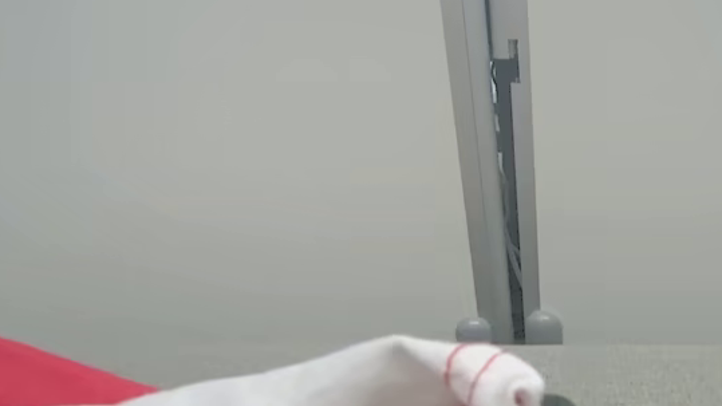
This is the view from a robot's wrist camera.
Let me know the depth of point (231, 82). A rough figure will do.
Answer: 683 mm
Let me know the depth of point (331, 327). A rough figure will do.
Answer: 734 mm
Let me know the depth of point (682, 366). A rough figure will do.
Answer: 325 mm
Let me know the depth of point (448, 118). A rough figure will do.
Answer: 632 mm
Let me know the depth of point (336, 73). A rough figure will do.
Answer: 649 mm
Let me know the depth of point (653, 259). A rough figure will do.
Answer: 614 mm
Point (331, 327) is how far from point (231, 82)? A rough figure will do.
Answer: 255 mm
